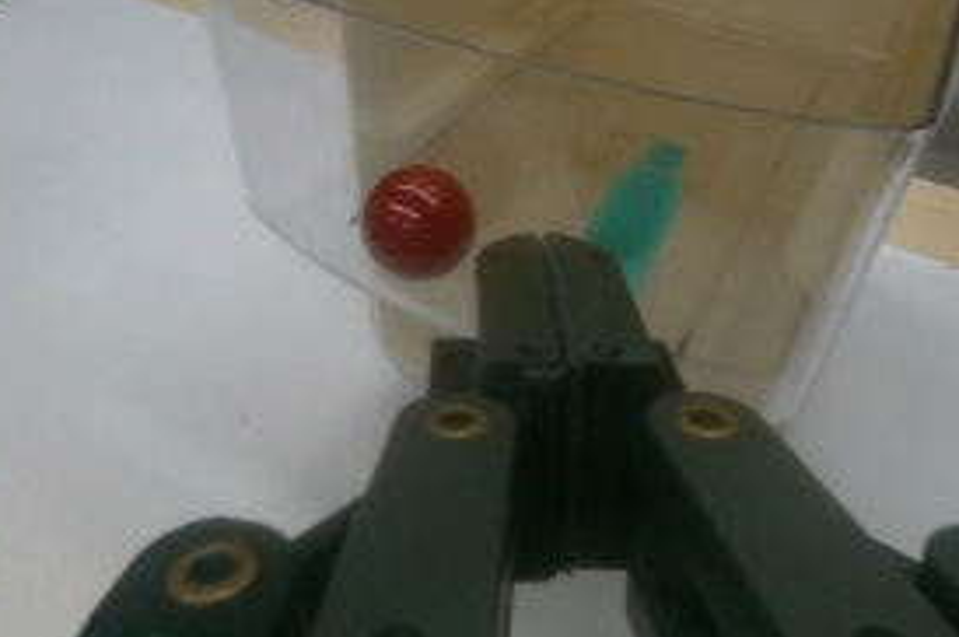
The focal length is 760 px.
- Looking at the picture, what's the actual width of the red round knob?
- It measures about 1.4 centimeters.
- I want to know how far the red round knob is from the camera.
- About 9.0 centimeters.
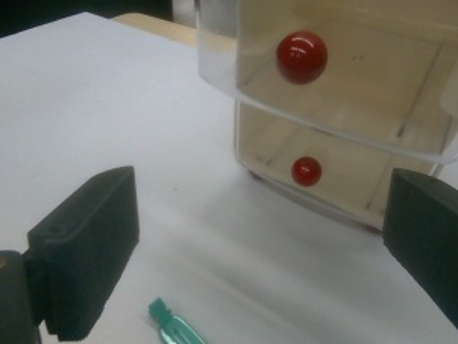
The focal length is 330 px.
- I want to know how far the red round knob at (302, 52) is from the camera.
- About 10.6 centimeters.
